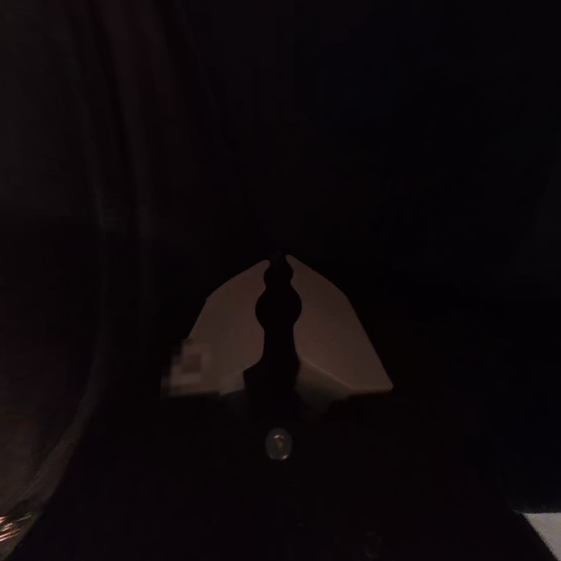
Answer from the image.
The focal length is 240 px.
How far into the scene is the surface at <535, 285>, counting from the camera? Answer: About 70 mm from the camera.
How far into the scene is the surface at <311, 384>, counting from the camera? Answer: About 68 mm from the camera.
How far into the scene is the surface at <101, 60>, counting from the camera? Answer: About 63 mm from the camera.
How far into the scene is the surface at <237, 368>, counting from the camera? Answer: About 69 mm from the camera.
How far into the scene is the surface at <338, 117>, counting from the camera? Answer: About 73 mm from the camera.
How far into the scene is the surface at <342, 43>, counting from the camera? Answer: About 66 mm from the camera.
